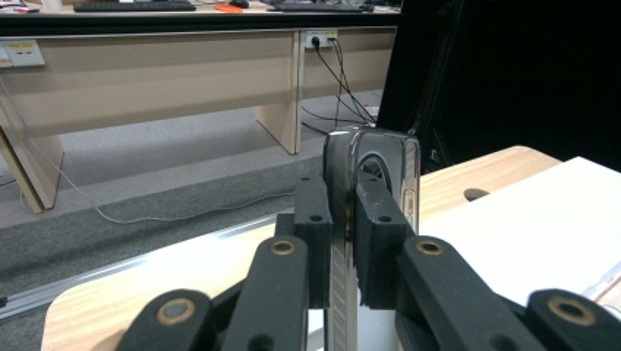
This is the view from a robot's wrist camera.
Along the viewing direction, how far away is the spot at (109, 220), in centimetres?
136.8 centimetres.
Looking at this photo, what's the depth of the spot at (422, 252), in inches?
It's about 2.8 inches away.
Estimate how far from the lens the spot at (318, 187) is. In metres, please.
It's roughly 0.106 metres from the lens.
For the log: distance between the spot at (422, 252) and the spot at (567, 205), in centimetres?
Around 50.6 centimetres.
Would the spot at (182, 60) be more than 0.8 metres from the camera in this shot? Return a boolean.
True
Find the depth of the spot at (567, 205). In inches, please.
17.5 inches, roughly.
